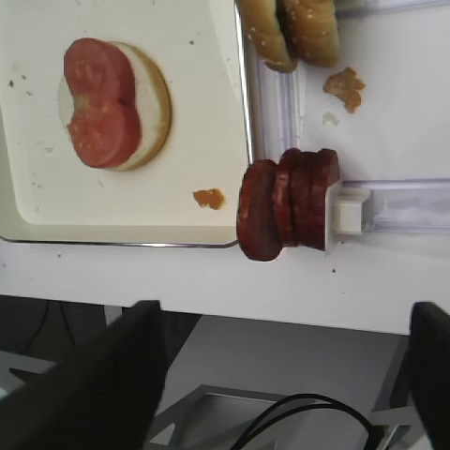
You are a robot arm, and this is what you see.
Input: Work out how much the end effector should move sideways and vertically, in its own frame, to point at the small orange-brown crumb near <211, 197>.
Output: Left by 5 cm, then down by 4 cm.
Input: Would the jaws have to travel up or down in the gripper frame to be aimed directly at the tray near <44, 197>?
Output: Down.
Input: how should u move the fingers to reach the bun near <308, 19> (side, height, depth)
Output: Right by 1 cm, then up by 8 cm, then forward by 14 cm.
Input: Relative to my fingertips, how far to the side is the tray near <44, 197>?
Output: Left by 21 cm.
